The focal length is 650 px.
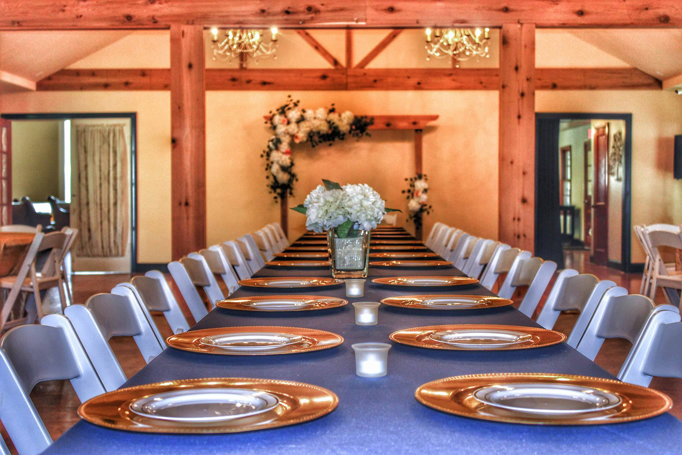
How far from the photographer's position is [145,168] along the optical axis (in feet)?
30.5

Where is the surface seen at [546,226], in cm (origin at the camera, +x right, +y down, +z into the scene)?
(306, -1, 976)

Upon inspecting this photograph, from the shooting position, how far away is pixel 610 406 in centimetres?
104

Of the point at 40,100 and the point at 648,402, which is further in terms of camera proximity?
the point at 40,100

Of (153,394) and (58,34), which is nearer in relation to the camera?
(153,394)

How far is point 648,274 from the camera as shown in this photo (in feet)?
20.5

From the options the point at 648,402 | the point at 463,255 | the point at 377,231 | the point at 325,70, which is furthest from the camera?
the point at 325,70

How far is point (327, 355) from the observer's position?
4.81 feet

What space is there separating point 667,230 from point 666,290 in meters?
0.65

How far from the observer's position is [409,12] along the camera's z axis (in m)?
5.19

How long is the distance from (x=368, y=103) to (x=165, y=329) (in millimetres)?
5010

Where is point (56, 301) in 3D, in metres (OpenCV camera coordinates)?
(-2.97, 0.77, 6.83)

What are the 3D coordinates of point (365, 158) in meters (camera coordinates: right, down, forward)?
(0.33, -0.96, 9.08)

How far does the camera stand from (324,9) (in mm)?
5195

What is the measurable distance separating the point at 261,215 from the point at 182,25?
4.23 metres

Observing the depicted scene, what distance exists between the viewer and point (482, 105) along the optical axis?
915 centimetres

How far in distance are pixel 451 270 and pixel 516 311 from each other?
4.12 ft

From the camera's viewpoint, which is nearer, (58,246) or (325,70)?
(58,246)

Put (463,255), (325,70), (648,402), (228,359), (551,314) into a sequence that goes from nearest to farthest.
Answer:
(648,402) → (228,359) → (551,314) → (463,255) → (325,70)

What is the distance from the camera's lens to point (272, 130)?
882 centimetres

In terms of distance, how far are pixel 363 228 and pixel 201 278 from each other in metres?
0.82

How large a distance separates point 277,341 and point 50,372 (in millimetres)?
498

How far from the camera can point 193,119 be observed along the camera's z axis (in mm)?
5281
